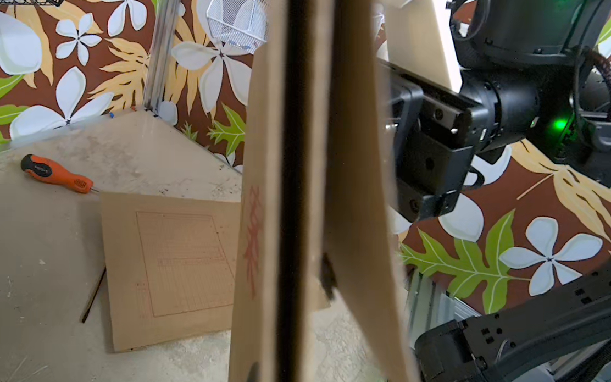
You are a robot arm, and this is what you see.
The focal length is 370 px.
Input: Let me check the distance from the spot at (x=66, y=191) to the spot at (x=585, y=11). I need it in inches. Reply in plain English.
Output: The vector from the spot at (x=66, y=191) to the spot at (x=585, y=11) has a length of 26.2 in.
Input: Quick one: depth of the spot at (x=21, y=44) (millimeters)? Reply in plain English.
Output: From the lens, the spot at (x=21, y=44) is about 565 mm away.
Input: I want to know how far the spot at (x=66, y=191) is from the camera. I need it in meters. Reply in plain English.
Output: The camera sees the spot at (x=66, y=191) at a depth of 0.577 m.
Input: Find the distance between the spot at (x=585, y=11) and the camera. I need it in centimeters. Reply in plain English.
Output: Looking through the camera, the spot at (x=585, y=11) is about 22.6 cm away.
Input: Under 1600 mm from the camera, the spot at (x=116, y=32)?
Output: Yes
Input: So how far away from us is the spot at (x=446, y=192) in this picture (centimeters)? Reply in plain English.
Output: The estimated depth of the spot at (x=446, y=192) from the camera is 21.5 cm.
